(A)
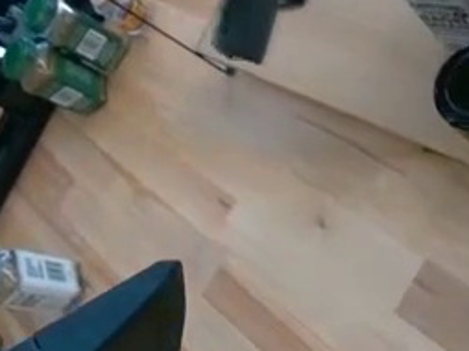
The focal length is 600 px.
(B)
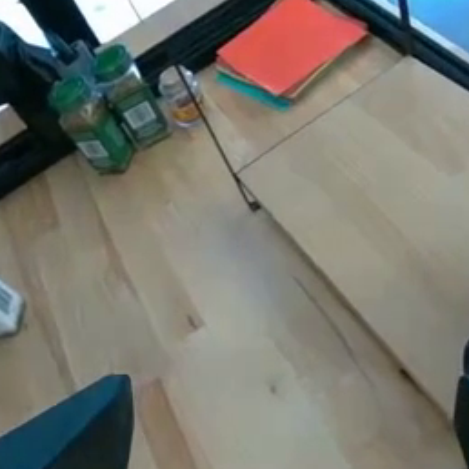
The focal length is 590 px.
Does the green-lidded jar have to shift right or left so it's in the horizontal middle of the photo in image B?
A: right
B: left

A

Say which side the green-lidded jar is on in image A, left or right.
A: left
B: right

A

